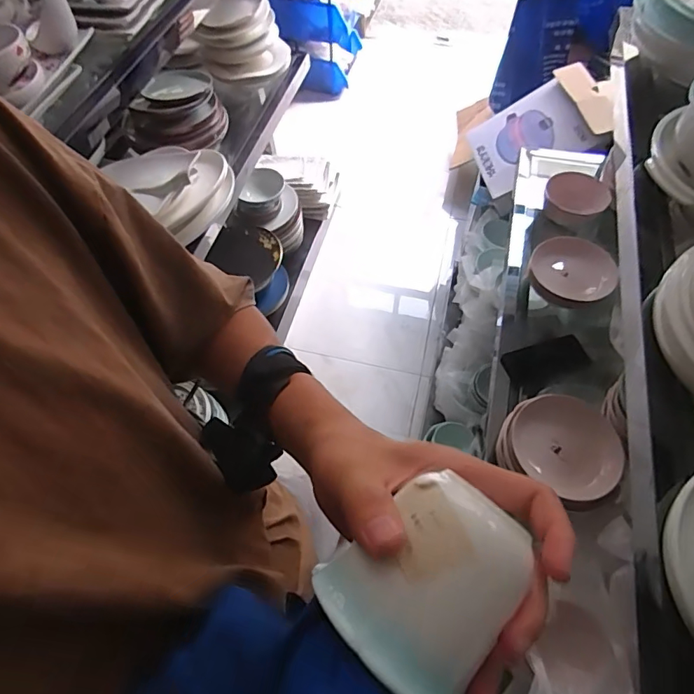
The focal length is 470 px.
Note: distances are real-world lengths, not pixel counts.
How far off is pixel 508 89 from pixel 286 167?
0.919m

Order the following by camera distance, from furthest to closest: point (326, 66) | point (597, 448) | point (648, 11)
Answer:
point (326, 66)
point (648, 11)
point (597, 448)

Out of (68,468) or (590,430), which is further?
(590,430)

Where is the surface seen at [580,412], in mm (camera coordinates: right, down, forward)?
(392, 110, 796)

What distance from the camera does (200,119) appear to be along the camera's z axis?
4.466ft

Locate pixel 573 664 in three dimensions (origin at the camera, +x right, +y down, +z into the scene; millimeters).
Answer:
(309, 434, 642)

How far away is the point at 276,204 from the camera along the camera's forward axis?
5.458ft

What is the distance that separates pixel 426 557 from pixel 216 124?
1456 millimetres

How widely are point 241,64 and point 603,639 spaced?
165.0cm

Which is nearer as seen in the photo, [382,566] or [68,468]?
[382,566]

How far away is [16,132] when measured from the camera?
8.79 inches

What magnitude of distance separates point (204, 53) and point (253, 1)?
0.689 feet

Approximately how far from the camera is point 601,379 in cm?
121.8

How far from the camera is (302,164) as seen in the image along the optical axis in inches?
72.49

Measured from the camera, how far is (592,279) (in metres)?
1.044

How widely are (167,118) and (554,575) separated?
1449mm

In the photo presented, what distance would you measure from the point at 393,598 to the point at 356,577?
0.056ft

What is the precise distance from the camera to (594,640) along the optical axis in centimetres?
63.4

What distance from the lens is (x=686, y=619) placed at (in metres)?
0.433

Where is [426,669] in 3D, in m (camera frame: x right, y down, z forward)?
(0.029, 0.120, 0.173)

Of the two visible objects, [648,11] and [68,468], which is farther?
[648,11]

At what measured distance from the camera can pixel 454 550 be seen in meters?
0.180

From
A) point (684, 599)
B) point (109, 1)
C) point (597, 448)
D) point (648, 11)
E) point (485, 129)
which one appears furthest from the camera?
point (485, 129)
